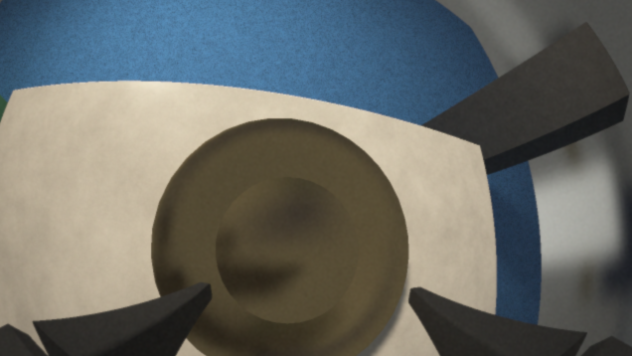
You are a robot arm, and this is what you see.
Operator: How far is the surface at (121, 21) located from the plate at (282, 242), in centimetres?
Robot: Around 200.6 cm, point to point.
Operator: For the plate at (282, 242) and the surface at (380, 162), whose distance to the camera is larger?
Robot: The surface at (380, 162) sits farther back.
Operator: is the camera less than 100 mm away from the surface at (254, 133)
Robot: no
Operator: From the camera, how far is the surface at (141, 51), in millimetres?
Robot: Roughly 1019 mm.
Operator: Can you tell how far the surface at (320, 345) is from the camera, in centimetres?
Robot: That's 15.8 cm.
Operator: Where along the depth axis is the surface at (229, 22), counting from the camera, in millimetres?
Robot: Looks like 1310 mm.
